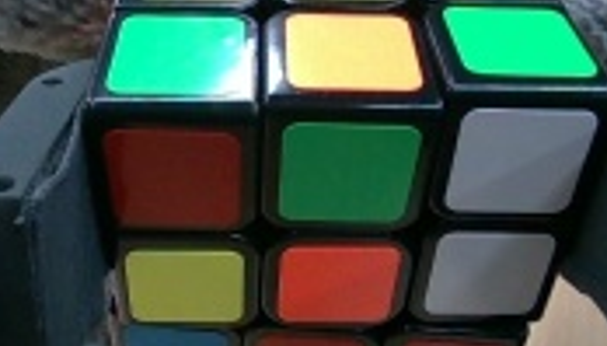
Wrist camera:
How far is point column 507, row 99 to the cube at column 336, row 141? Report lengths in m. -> Roughly 0.018 metres in a straight line.
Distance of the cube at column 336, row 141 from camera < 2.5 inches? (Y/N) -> N
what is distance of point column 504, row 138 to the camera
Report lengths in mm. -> Roughly 82 millimetres from the viewpoint.
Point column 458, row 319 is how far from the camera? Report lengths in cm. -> Depth: 10.1 centimetres.
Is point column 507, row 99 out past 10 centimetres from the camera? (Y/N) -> N
